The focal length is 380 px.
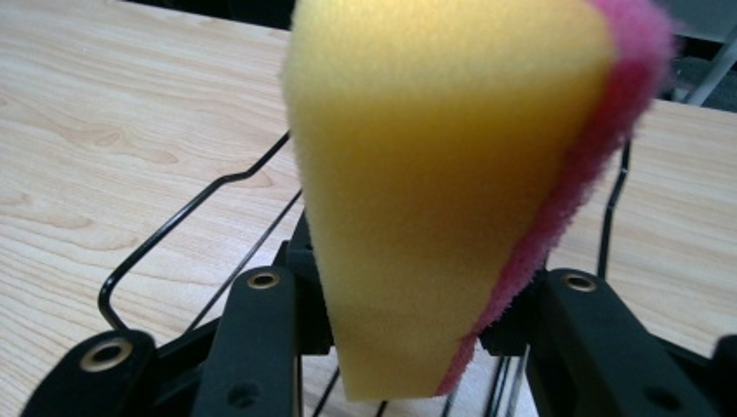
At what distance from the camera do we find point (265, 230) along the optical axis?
0.20 m

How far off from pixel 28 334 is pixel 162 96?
18.1cm

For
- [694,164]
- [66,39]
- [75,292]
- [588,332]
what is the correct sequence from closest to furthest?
[588,332] < [75,292] < [694,164] < [66,39]

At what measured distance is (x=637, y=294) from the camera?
17.4 centimetres

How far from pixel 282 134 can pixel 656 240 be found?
22.3cm

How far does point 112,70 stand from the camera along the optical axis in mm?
307

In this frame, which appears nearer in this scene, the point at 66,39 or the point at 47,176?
the point at 47,176

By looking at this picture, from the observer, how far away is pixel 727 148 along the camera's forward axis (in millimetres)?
238

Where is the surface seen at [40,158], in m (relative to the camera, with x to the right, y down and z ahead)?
(-0.208, -0.032, 0.239)

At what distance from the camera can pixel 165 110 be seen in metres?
0.27

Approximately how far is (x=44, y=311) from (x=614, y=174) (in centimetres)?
30.7

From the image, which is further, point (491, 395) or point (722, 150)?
point (722, 150)

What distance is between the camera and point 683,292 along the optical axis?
174mm

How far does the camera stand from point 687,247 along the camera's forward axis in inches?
7.47

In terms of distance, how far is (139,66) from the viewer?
309mm

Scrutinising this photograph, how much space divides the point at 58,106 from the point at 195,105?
102mm

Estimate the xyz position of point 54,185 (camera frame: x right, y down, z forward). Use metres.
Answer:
(-0.187, -0.015, 0.224)
